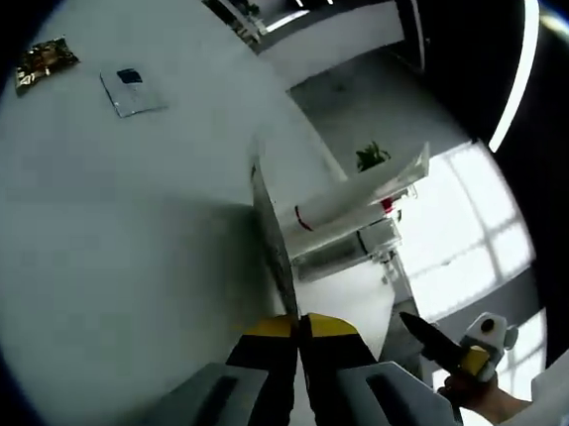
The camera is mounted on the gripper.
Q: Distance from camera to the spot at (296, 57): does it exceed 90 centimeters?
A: Yes.
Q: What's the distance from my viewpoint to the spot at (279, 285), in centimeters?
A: Roughly 17.9 centimeters.
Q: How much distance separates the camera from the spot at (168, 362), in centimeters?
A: Somewhere near 7.2 centimeters.
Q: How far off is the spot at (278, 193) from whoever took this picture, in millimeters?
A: About 289 millimeters from the camera.
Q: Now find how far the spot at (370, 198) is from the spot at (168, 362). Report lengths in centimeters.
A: Straight line: 20.9 centimeters.
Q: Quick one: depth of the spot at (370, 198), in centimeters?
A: Estimated at 19.6 centimeters.
